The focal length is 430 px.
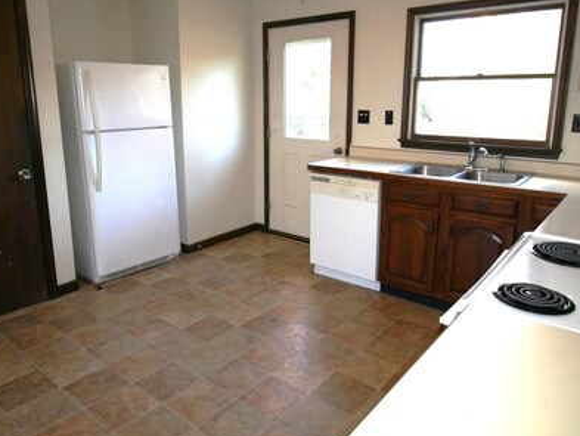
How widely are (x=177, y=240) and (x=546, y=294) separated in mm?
3237

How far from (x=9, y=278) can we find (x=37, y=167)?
78cm

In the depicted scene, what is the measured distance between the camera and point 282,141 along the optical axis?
4.30 m

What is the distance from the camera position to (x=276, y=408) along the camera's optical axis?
2.12 m

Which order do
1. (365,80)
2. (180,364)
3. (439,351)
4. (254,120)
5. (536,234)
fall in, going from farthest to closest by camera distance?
(254,120) > (365,80) > (180,364) > (536,234) > (439,351)

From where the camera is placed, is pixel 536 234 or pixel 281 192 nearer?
pixel 536 234

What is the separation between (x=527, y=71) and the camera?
2929mm

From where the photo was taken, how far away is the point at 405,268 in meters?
3.10

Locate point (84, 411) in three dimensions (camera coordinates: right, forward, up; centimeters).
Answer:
(-98, 209, -91)

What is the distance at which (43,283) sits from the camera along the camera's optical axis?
123 inches

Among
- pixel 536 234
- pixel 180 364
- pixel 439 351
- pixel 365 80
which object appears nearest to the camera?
pixel 439 351

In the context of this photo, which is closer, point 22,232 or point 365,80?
point 22,232

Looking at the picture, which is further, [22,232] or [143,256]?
[143,256]

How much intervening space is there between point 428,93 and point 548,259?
2239 millimetres

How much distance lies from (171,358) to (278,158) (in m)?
2.42

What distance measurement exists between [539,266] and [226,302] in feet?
7.29

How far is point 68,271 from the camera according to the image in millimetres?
3265

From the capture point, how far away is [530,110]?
9.77 ft

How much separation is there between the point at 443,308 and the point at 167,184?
2.41 meters

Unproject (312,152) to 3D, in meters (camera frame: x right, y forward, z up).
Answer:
(0.21, 4.11, 0.63)

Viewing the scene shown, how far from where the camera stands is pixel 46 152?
2.97 meters

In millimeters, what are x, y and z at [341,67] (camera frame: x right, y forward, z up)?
(454, 3714, 1331)

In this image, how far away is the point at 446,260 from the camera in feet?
9.52
